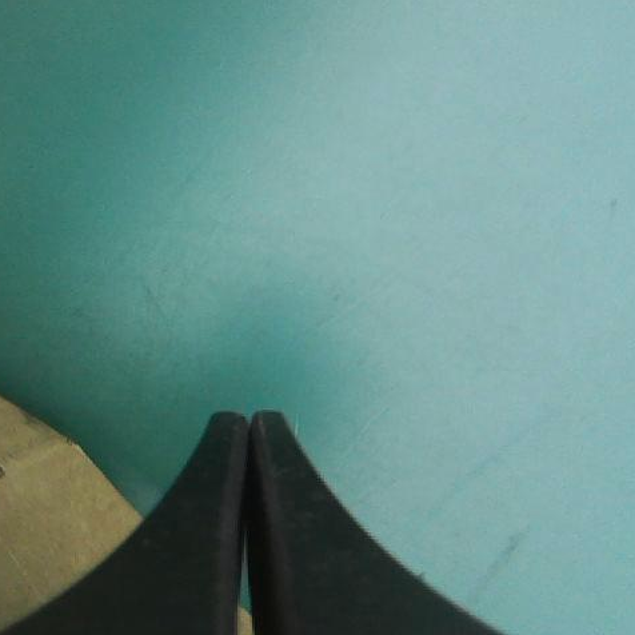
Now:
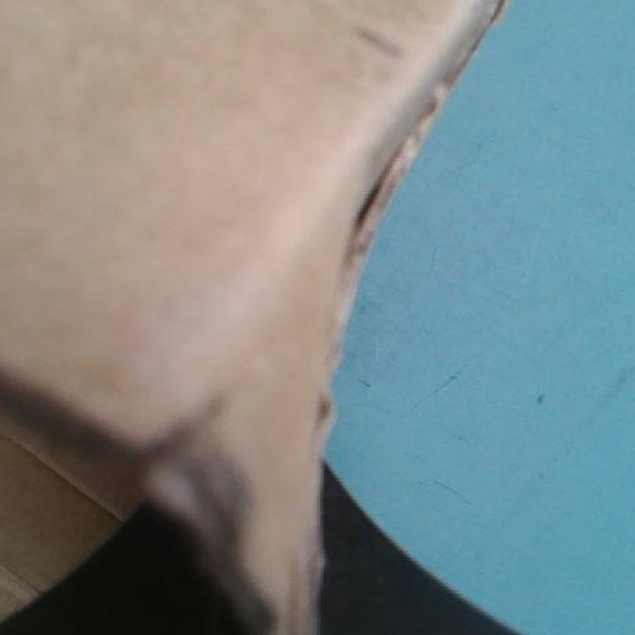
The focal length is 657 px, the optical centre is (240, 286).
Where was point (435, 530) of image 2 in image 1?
out of view
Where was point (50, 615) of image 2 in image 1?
on the gripper
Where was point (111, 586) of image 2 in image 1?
on the gripper
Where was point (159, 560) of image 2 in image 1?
on the gripper
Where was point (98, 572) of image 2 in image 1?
on the gripper
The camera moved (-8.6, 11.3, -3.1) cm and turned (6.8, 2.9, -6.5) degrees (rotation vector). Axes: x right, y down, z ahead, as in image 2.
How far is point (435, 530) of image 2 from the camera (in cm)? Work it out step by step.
Match in image 1: out of view, so can't triangulate
Depth by eye ≈ 27.7 cm
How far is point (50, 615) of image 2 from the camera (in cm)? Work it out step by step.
Match in image 1: it moves with the camera, so can't triangulate
Depth by eye ≈ 6.2 cm
